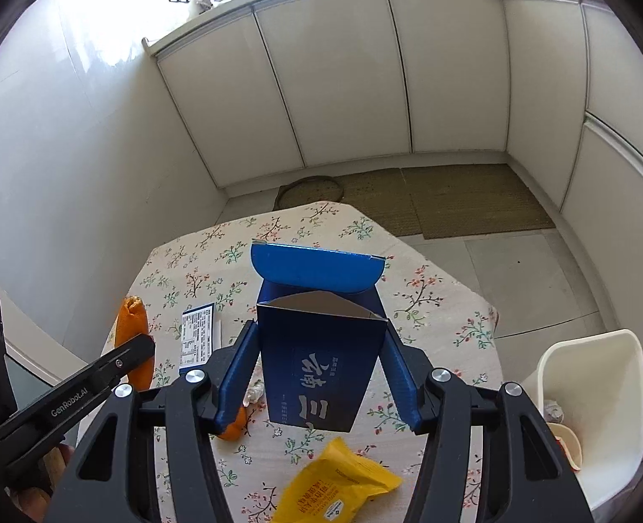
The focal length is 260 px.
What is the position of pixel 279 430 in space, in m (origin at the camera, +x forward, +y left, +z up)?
(0.215, 0.041, -0.167)

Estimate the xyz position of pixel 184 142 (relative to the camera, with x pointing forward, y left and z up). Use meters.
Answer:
(0.788, 0.506, 0.442)

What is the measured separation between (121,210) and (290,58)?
2.165 feet

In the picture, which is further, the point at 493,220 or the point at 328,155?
the point at 328,155

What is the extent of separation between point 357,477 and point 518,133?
3.299 ft

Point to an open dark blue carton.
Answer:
[319,362]

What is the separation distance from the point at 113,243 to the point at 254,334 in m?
0.653

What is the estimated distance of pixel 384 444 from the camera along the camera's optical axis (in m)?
0.184

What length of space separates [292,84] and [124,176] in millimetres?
576

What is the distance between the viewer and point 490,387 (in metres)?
0.186

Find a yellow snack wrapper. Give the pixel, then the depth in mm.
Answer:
(336,484), 157 mm

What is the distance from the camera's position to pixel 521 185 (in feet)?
2.327

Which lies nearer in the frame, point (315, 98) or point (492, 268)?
point (492, 268)

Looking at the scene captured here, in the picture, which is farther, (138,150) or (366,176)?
(366,176)

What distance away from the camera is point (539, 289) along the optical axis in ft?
1.537

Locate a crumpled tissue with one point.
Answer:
(253, 392)

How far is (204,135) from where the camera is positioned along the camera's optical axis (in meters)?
0.811

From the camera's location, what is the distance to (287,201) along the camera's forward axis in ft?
3.051

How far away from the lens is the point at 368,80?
64.6 centimetres

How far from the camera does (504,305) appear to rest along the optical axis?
0.482 m

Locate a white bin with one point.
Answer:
(595, 404)
